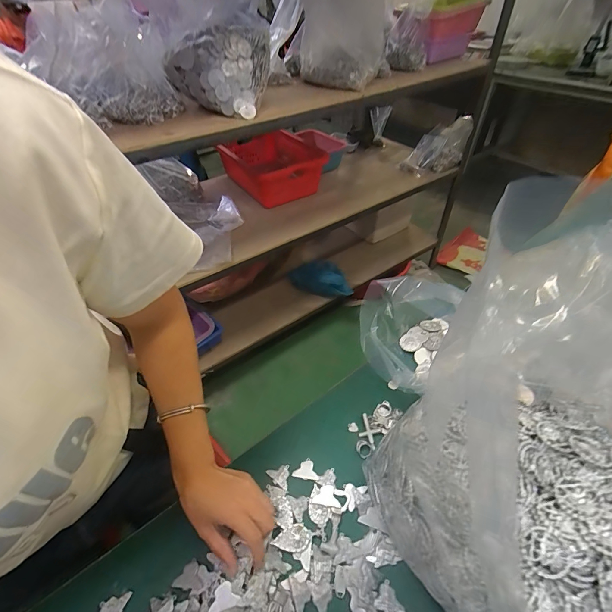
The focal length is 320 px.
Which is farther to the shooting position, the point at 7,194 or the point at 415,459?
the point at 415,459

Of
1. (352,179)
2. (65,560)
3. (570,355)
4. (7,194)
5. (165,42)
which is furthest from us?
(352,179)

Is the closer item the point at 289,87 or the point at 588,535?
the point at 588,535

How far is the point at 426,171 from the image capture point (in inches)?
50.37

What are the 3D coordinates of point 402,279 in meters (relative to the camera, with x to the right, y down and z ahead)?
(0.164, -0.045, 0.539)

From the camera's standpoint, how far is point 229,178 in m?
1.33

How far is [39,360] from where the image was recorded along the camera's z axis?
0.18 metres

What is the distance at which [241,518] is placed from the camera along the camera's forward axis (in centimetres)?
35.0

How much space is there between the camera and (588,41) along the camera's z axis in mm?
1643

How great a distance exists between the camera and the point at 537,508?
281 millimetres

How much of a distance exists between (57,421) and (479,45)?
2.19 meters

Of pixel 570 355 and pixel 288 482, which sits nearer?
pixel 288 482

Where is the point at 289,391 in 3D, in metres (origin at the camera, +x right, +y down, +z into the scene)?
(-0.072, 0.373, 1.390)

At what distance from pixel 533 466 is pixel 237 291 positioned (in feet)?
4.04

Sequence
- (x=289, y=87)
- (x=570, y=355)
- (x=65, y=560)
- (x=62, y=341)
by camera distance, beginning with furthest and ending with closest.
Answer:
(x=289, y=87), (x=570, y=355), (x=65, y=560), (x=62, y=341)

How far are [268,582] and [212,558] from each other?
0.07 m

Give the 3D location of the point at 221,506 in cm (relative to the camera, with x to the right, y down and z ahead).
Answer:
(-9.4, 22.3, 35.4)

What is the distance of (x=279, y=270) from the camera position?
4.619ft

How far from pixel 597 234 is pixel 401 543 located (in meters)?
0.54

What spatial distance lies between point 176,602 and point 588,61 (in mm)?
2769

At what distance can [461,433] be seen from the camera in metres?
0.33

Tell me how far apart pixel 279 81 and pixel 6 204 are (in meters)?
1.08

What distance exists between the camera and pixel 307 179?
3.999ft
